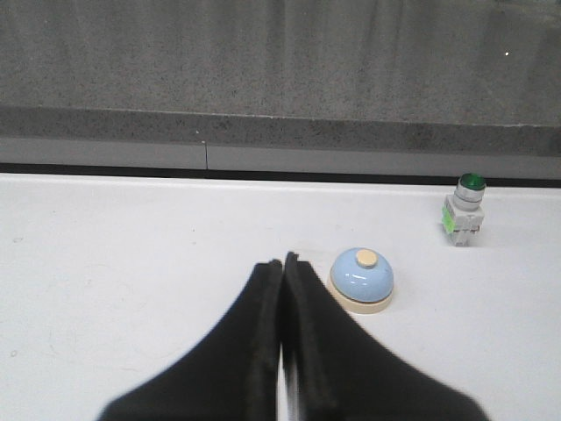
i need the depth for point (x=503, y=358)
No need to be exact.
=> Estimated at 15 in.
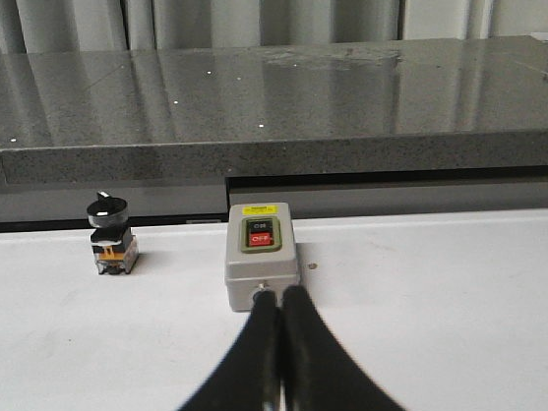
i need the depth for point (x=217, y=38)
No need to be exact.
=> Estimated at 43 in.
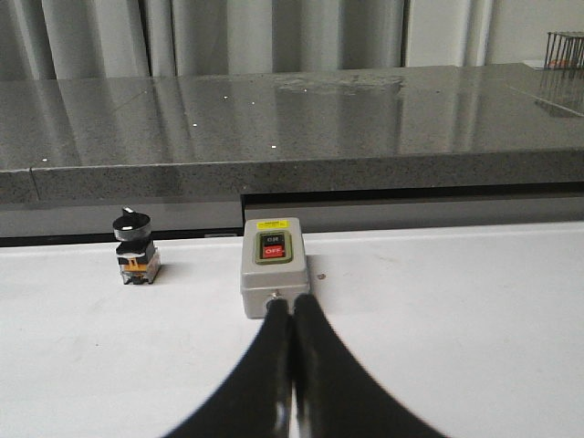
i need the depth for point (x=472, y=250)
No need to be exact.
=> Estimated at 19 in.
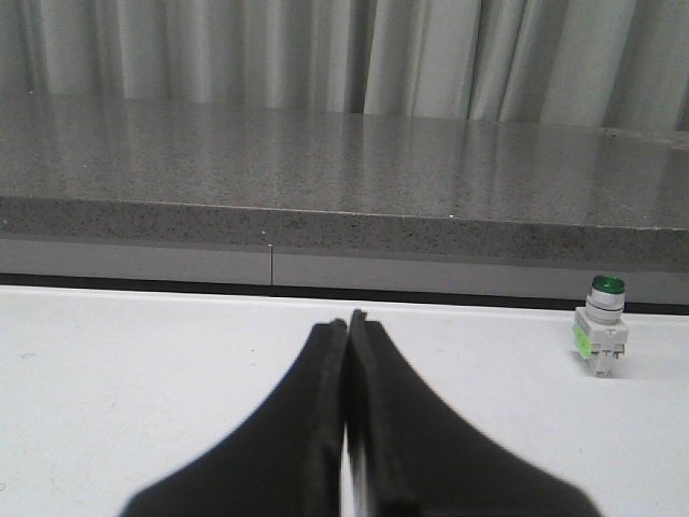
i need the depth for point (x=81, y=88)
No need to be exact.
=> Estimated at 43 in.
